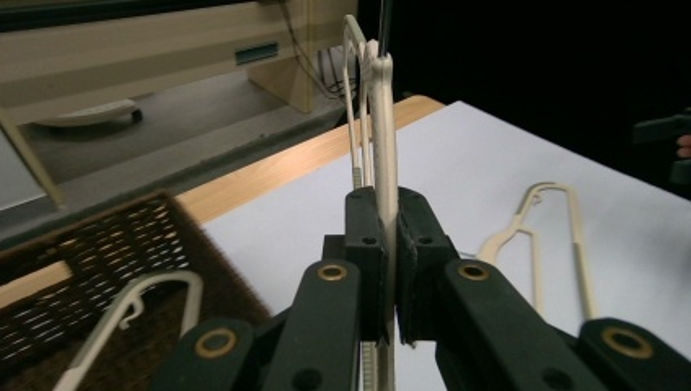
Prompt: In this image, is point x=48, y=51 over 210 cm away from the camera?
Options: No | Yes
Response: No

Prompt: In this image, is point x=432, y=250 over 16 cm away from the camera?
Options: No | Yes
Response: No

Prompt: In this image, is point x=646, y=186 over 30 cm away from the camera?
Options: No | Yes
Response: Yes

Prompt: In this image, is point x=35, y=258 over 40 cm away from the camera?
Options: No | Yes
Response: No

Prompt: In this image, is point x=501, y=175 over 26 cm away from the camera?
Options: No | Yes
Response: Yes

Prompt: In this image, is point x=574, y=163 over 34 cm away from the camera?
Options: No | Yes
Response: Yes

